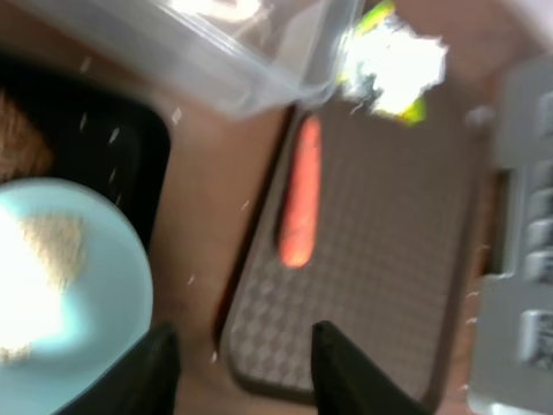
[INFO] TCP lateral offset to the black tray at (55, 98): left 125 mm
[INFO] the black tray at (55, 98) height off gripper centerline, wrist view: up 29 mm
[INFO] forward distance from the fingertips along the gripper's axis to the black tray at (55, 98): 180 mm
